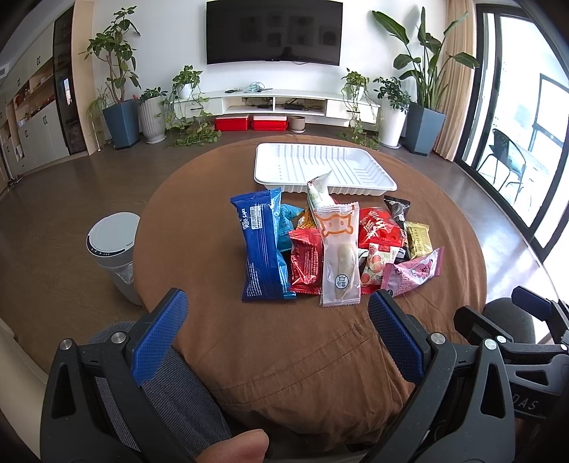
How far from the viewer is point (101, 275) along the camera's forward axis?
76.0 cm

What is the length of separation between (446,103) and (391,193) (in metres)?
2.40

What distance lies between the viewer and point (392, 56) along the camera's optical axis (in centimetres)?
156.1

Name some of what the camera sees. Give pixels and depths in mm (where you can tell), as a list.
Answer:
- pink pack (414, 272): 238 mm
- red pack (305, 262): 246 mm
- empty white tray (382, 183)
- grey bin (112, 249): 516 mm
- blue roll-cake pack (262, 246): 230 mm
- round table (199, 221): 343 mm

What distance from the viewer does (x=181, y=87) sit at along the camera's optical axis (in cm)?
168.4

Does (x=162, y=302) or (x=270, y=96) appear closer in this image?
(x=162, y=302)

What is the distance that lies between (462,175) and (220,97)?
2.69 meters

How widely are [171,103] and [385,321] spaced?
7.743ft

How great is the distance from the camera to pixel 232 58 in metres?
1.68

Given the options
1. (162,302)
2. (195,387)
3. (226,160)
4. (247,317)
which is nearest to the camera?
(162,302)

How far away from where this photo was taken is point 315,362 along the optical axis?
189 millimetres

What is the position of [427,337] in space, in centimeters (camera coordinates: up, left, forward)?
(-4.1, -5.6, 6.1)

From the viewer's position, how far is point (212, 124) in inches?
79.74

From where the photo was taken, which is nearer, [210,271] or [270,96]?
[210,271]

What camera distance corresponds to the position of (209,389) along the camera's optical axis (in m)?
0.17

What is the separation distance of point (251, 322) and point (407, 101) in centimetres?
235.1

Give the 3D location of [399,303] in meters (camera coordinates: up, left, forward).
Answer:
(-0.095, -0.154, 0.235)

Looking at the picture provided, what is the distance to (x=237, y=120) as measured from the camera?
6.579ft
